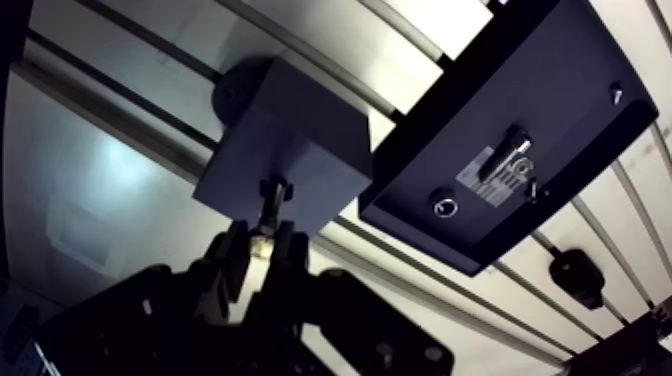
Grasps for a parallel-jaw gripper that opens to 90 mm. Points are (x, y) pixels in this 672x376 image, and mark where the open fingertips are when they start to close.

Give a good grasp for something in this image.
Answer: [[424, 183], [458, 216]]

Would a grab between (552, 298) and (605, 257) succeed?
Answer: Yes

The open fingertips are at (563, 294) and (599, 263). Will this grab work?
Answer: Yes

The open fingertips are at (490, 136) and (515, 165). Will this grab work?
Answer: Yes

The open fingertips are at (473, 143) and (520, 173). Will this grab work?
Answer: Yes

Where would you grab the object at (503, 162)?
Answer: [[486, 145], [515, 164]]

